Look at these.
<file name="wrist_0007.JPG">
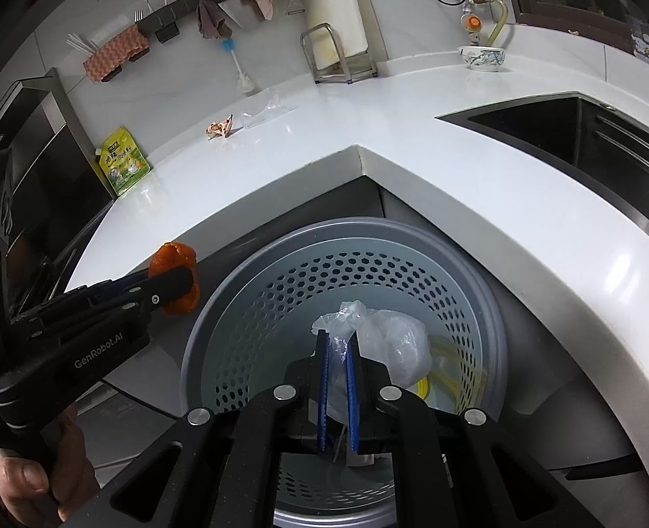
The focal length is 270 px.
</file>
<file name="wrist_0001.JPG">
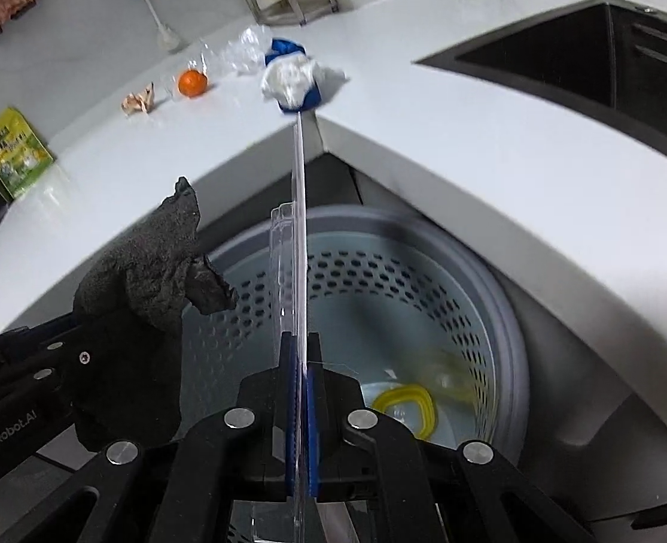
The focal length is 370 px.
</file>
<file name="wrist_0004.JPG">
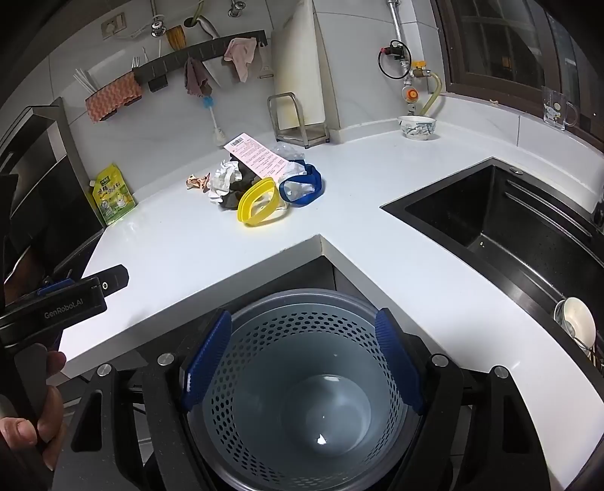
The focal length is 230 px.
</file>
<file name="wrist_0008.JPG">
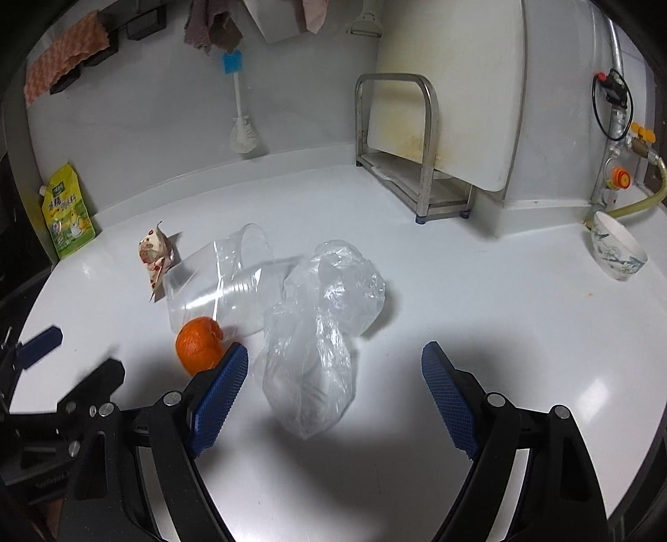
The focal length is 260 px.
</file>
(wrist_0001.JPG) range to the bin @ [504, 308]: 177 millimeters
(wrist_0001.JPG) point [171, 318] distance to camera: 161 millimeters
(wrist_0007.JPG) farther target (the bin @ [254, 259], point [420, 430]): the bin @ [254, 259]
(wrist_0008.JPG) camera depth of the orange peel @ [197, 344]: 140 millimeters
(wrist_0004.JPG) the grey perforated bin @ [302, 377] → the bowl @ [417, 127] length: 673 millimeters
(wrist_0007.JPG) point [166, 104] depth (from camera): 568 millimeters
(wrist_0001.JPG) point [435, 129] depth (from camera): 187 millimeters
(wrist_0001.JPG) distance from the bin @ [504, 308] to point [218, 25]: 788 millimeters
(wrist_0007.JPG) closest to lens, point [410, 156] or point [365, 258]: point [410, 156]
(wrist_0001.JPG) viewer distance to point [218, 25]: 639 millimeters
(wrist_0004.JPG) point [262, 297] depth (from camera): 309 millimeters
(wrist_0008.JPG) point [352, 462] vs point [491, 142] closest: point [352, 462]
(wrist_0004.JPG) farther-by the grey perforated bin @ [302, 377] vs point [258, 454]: 189 millimeters
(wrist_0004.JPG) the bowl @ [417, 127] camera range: 497 millimeters
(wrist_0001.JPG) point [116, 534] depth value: 45 millimeters
